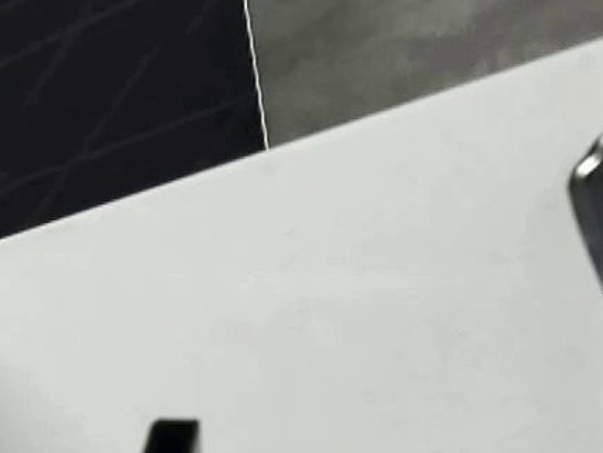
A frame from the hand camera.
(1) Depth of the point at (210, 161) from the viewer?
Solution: 56 inches
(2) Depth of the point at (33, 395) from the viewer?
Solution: 11 inches
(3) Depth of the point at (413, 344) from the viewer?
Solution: 8 inches
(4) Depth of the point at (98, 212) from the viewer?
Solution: 10 inches
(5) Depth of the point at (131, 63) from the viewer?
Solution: 60 inches
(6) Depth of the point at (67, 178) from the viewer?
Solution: 63 inches
